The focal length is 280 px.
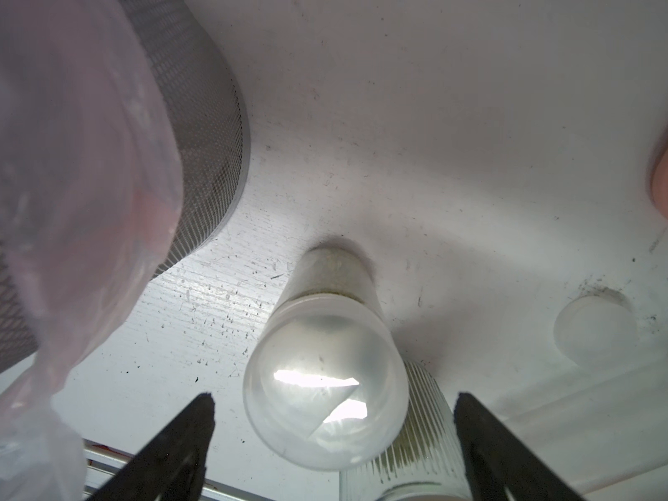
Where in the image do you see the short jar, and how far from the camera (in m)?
(325,390), 0.106 m

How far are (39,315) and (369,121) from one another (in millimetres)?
203

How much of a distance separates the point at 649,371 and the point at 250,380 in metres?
0.341

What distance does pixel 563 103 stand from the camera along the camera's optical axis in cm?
20.6

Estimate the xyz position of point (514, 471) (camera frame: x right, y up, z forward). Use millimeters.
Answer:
(40, -46, 63)

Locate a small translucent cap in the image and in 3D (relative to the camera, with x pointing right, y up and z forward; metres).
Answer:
(593,330), at (0.220, -0.063, 0.240)

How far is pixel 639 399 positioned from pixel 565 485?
30.6 cm

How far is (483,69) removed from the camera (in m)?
0.202

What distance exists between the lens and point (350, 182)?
0.218m

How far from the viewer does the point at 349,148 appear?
0.213 m

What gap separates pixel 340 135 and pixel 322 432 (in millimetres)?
179

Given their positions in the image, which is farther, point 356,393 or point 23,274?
point 356,393

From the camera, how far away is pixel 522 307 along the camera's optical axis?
0.237m

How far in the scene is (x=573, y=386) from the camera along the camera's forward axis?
0.822ft

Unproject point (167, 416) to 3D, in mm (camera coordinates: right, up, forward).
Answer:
(-155, -144, 262)

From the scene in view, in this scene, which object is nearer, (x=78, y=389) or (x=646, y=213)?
(x=646, y=213)

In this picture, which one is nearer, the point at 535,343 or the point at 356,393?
the point at 356,393

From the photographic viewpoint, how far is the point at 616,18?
19.5cm

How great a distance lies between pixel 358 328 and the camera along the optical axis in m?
0.109
